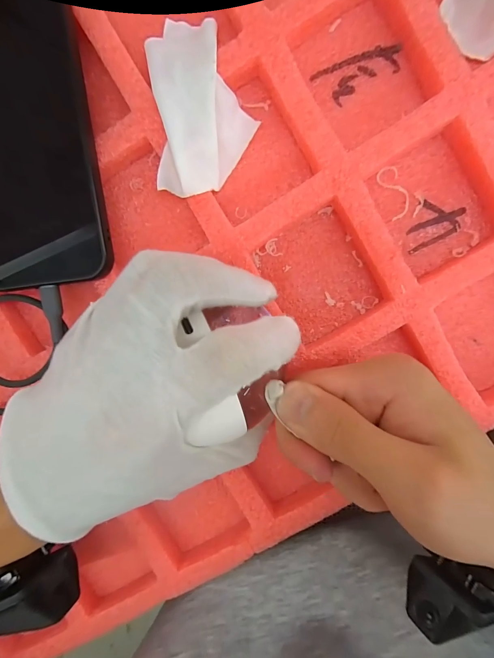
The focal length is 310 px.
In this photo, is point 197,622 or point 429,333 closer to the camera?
point 429,333

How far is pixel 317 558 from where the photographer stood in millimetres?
254

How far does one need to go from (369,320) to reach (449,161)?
0.098 meters

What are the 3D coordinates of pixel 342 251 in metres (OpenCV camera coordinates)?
(0.056, -0.045, 0.181)

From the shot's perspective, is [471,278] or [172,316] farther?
[471,278]

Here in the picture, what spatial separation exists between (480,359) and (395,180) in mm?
116

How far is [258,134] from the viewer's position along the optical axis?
17.4cm

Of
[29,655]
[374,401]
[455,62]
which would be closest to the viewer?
[374,401]

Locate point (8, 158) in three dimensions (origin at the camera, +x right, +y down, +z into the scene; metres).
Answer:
(-0.146, -0.105, 0.190)

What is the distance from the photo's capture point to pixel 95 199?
0.523 ft

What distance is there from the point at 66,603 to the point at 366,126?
308mm

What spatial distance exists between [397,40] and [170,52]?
0.394ft

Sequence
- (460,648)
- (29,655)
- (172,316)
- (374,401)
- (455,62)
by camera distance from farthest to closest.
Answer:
(29,655), (460,648), (455,62), (374,401), (172,316)

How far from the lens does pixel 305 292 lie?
0.608 ft

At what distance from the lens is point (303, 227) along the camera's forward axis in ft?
0.592

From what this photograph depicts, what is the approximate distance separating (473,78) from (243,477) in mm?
244

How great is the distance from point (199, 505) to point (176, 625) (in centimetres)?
9.2

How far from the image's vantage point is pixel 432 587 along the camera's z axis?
0.158 meters

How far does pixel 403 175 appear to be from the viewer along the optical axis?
0.174 meters

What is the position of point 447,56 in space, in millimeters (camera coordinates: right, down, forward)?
(98, -133, 151)

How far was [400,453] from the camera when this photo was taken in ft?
0.357

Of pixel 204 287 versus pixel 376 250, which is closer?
pixel 204 287

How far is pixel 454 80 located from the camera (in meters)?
0.153
